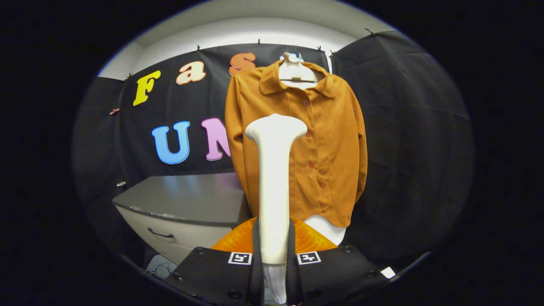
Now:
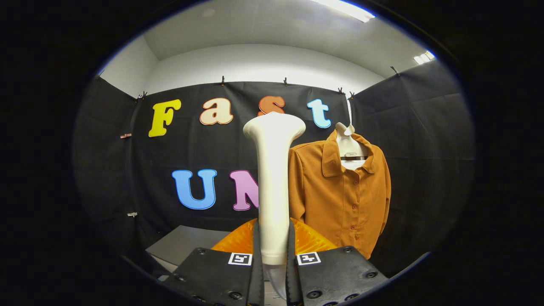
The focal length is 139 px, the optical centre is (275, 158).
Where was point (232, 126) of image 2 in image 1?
[204, 81]
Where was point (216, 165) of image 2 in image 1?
[189, 116]
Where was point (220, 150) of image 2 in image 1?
[193, 104]
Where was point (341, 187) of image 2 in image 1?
[285, 106]
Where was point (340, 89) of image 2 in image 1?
[319, 47]
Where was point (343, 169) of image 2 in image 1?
[284, 86]
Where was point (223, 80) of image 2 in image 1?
[199, 48]
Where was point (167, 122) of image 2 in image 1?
[148, 90]
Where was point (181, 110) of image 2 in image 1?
[160, 78]
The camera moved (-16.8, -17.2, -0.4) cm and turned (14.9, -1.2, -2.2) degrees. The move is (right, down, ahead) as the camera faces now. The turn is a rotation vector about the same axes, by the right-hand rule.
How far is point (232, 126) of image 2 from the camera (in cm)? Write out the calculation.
Same point in image 1: (204, 81)
Lens distortion: too large to triangulate
Estimated depth ≈ 88.4 cm
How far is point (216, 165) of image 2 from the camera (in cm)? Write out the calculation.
Same point in image 1: (189, 116)
Lens distortion: too large to triangulate
Estimated depth ≈ 82.9 cm
